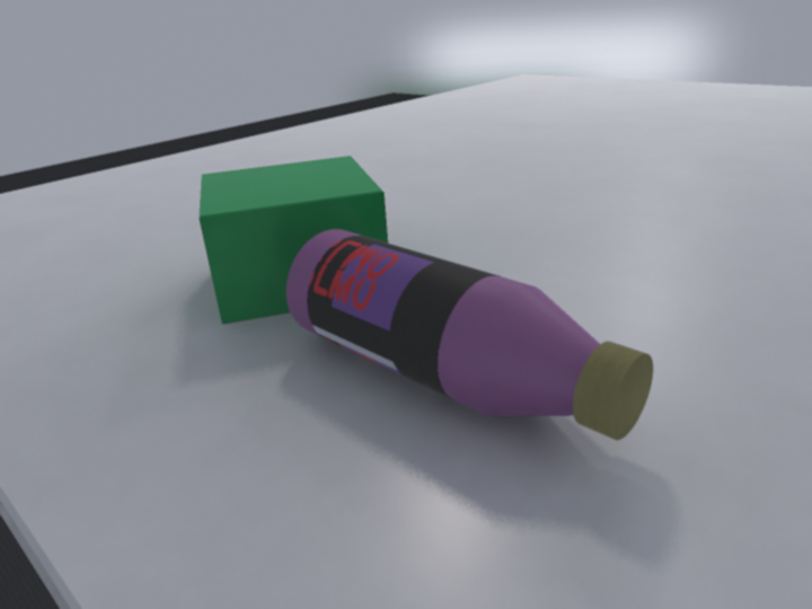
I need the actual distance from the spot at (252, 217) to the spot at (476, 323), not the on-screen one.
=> 14.1cm.
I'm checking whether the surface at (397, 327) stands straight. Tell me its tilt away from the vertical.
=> 20°.
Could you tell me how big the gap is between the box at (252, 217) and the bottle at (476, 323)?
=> 1.3cm.
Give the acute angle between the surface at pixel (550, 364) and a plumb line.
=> 34°.
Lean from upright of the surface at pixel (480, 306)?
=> 62°.
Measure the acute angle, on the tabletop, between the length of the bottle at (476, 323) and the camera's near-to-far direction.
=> 45°.
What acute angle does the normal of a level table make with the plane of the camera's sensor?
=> 27°.
